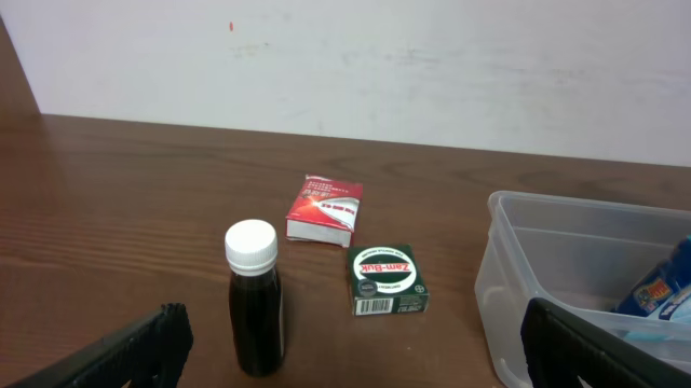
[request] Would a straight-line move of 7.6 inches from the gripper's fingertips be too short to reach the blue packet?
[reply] yes
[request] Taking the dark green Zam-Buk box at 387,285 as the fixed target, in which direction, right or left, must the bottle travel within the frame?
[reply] right
